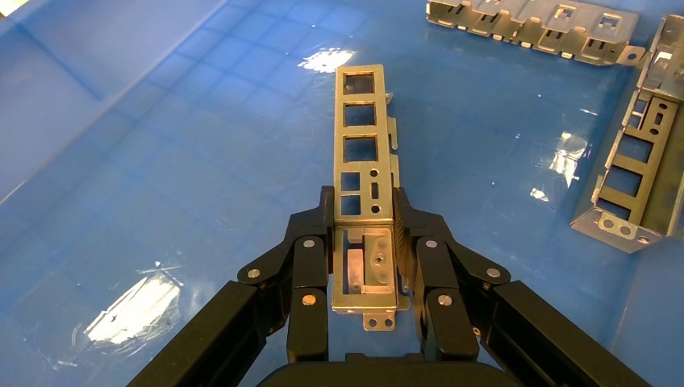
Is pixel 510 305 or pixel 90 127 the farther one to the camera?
pixel 90 127

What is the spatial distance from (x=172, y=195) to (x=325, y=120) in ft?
0.327

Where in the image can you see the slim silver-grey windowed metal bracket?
[360, 153]

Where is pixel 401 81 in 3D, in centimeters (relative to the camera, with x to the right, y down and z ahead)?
(3.6, -7.2, 21.7)

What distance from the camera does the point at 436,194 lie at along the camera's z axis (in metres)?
0.178

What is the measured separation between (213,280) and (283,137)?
9.0 centimetres

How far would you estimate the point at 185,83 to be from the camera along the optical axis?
24.5 centimetres

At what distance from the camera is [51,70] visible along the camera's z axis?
0.702ft

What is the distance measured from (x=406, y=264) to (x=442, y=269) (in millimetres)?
23

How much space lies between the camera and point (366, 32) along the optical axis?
241mm

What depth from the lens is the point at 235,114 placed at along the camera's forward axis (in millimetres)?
225

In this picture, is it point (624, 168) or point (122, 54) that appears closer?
point (624, 168)

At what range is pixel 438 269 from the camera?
0.350ft

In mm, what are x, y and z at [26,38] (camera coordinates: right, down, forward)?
(-181, -92, 200)

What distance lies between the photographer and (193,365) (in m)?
0.077

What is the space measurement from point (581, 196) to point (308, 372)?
158 mm

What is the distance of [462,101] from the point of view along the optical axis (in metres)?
0.202

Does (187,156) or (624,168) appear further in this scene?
(187,156)
